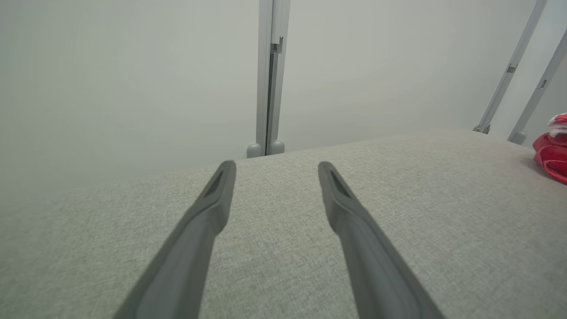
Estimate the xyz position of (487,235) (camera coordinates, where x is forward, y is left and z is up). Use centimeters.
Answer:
(18.1, -17.7, -7.1)

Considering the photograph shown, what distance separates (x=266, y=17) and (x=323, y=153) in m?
0.340

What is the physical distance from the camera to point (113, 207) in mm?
211

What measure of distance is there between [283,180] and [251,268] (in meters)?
0.114

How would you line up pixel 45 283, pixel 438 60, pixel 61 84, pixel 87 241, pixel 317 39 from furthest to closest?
pixel 438 60 → pixel 317 39 → pixel 61 84 → pixel 87 241 → pixel 45 283

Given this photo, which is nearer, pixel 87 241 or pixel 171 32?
pixel 87 241

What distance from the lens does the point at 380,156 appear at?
0.313m

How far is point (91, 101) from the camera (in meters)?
0.401

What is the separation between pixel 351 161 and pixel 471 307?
191mm

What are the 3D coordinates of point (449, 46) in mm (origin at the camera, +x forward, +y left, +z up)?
(701, -551, 355)

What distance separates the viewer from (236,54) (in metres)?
0.472

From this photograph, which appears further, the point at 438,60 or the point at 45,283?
the point at 438,60

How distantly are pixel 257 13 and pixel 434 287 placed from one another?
20.35 inches

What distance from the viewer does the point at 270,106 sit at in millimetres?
566

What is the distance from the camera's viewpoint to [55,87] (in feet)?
1.209

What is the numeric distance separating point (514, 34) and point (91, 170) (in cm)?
143.8

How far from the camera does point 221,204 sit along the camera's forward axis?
7.9 centimetres

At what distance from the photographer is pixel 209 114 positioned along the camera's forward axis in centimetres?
50.6

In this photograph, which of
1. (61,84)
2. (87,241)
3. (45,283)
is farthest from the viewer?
(61,84)

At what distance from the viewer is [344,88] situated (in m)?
0.630

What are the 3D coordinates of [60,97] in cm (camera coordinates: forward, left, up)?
(37.7, 40.5, 10.2)

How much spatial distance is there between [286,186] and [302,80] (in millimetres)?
395

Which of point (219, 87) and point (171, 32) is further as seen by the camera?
point (219, 87)
